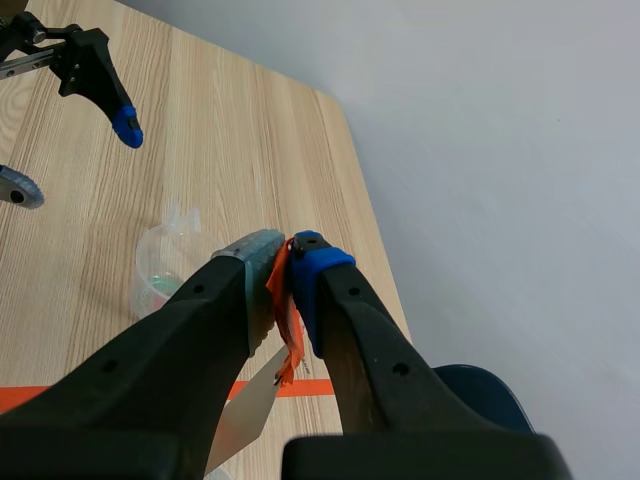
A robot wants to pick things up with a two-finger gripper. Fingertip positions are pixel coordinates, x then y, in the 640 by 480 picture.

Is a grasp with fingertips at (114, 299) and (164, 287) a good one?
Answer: Yes

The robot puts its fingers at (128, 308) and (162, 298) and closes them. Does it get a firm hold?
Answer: Yes

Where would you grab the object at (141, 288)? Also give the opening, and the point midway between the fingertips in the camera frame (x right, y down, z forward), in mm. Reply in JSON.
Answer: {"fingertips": [[119, 286], [150, 280]], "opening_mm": 28, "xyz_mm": [-185, 44, 376]}

